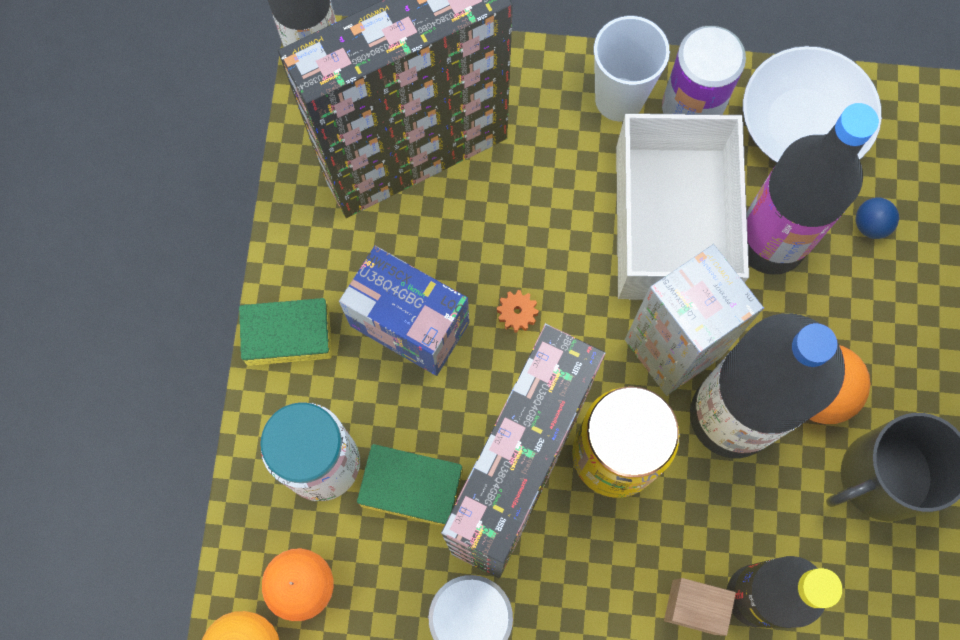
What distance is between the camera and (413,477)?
3.726ft

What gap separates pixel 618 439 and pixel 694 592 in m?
0.174

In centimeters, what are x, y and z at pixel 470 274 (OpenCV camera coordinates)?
(-1.0, -4.7, 122.4)

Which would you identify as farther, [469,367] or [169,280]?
[169,280]

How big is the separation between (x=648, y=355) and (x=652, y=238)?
14.1cm

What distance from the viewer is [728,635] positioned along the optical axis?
113.0cm

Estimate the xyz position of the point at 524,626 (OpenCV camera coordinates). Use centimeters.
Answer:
(4.3, 29.6, 113.4)

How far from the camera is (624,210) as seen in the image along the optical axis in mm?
1171

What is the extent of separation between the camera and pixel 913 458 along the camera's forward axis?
3.833ft

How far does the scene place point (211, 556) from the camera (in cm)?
115.2

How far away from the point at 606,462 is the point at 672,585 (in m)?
0.186

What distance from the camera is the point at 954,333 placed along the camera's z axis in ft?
3.952

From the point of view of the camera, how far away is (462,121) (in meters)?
1.159

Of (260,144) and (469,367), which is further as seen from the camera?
(260,144)

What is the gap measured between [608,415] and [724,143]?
1.187ft

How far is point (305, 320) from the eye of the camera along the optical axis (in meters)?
1.181

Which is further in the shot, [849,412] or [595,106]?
[595,106]
